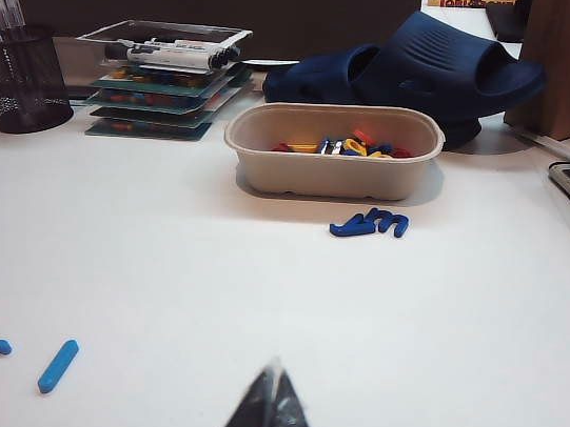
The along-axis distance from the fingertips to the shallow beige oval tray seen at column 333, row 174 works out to 28.6 cm.
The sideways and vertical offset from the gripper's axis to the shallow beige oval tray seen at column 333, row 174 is 1.5 cm to the right and 10.9 cm down.
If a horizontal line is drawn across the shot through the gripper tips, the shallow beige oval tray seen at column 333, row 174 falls above it.
